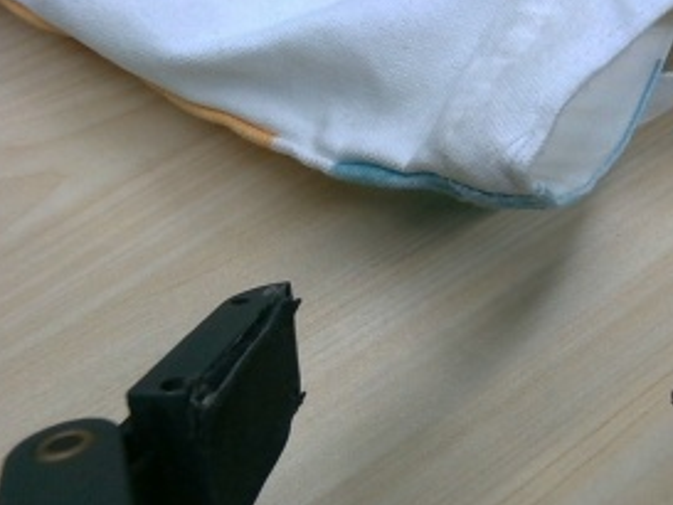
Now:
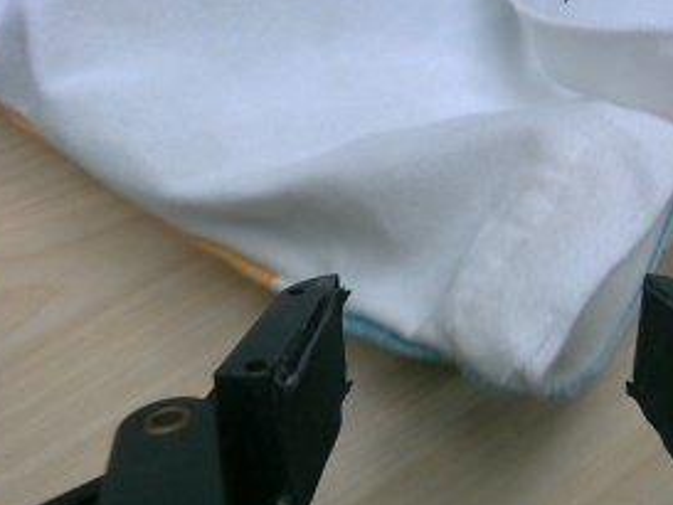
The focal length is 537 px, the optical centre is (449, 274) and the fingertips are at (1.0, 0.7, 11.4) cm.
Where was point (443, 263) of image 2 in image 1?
[435, 104]
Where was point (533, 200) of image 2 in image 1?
[518, 34]
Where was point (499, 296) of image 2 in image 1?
[486, 108]
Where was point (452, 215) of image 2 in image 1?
[442, 57]
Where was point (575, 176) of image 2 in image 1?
[557, 7]
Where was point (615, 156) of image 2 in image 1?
out of view
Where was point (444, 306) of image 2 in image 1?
[437, 130]
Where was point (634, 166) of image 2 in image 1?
out of view
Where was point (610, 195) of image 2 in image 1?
[590, 16]
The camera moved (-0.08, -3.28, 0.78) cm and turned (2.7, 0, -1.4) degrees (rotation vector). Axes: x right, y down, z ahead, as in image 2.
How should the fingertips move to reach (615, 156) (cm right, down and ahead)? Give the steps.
Same point in image 1: out of view, so can't triangulate
Estimated depth ≈ 13.1 cm
Right of the camera = (x − centre x) × depth / focal length = (615 − 449) × 13.1 / 537 = 4.0 cm
Down from the camera = (y − centre y) × depth / focal length = (156 − 274) × 13.1 / 537 = -2.9 cm
Offset = (right, down, depth) − fingertips = (4.0, -2.9, 13.1) − (1.0, 0.7, 11.4) = (3.0, -3.6, 1.7) cm
Between the fingers? no
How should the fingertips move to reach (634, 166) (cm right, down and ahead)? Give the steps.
Same point in image 1: out of view, so can't triangulate
Estimated depth ≈ 13.1 cm
Right of the camera = (x − centre x) × depth / focal length = (634 − 449) × 13.1 / 537 = 4.5 cm
Down from the camera = (y − centre y) × depth / focal length = (166 − 274) × 13.1 / 537 = -2.6 cm
Offset = (right, down, depth) − fingertips = (4.5, -2.6, 13.1) − (1.0, 0.7, 11.4) = (3.5, -3.3, 1.7) cm
Between the fingers? no
